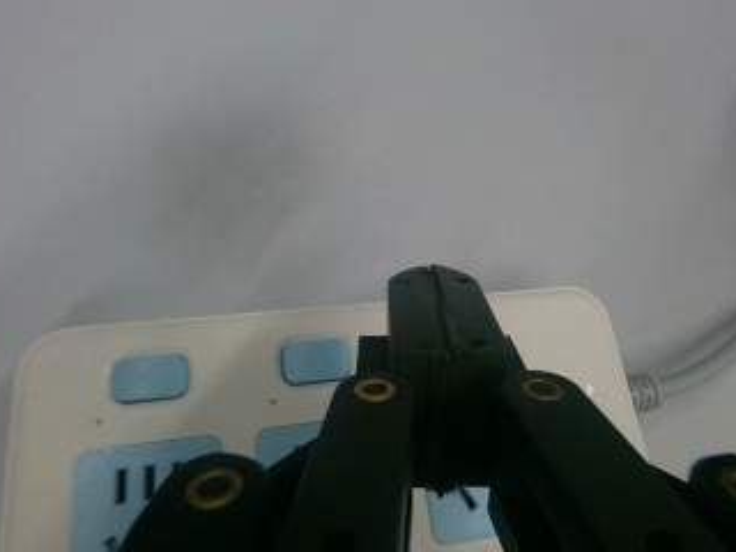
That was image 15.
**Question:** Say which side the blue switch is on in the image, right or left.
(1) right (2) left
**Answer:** (2) left

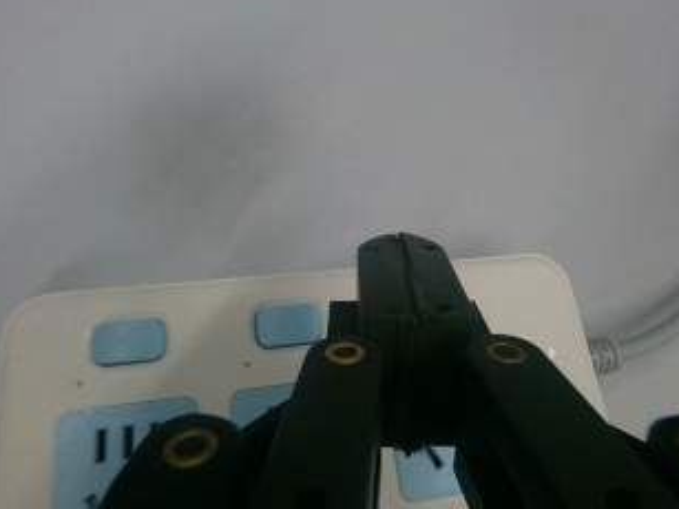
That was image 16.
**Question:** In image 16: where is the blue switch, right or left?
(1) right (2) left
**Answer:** (2) left

